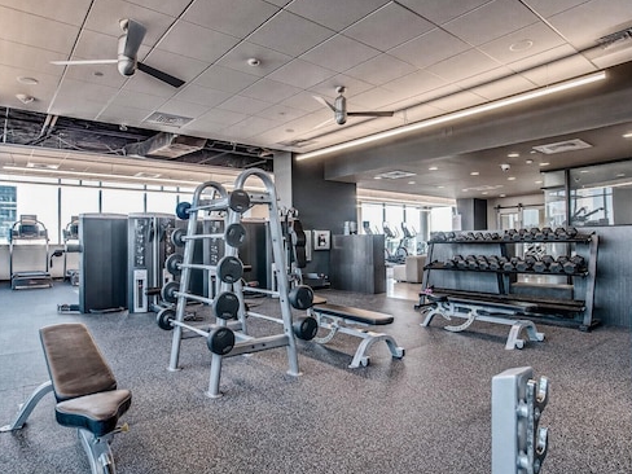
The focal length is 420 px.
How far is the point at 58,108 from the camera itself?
5.79 meters

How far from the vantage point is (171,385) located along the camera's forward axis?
10.3 ft

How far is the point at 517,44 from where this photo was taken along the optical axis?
4.21m

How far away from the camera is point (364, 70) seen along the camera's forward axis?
15.7 feet

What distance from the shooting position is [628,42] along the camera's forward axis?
4.14 meters

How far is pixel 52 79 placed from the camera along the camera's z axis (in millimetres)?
4800

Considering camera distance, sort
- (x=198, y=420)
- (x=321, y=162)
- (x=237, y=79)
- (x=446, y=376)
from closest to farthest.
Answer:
(x=198, y=420), (x=446, y=376), (x=237, y=79), (x=321, y=162)

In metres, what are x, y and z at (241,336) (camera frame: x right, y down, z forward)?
(-0.60, 0.80, 3.40)

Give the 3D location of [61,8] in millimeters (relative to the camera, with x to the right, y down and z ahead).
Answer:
(-2091, -1878, 3340)

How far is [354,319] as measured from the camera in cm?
393

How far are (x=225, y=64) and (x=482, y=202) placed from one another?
1186cm

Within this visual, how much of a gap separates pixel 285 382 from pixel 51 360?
1603mm

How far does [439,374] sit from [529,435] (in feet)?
9.24

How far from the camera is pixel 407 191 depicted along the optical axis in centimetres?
1163

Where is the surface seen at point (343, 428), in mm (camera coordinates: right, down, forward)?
(156, 1084, 2420)

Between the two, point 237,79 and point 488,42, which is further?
point 237,79

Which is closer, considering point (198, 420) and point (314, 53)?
point (198, 420)

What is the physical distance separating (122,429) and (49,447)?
0.79 m

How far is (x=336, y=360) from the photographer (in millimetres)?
3758

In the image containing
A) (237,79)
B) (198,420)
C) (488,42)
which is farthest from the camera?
(237,79)

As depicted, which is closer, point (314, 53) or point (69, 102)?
point (314, 53)

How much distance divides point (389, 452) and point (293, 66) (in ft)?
12.8

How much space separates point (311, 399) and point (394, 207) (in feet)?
51.3
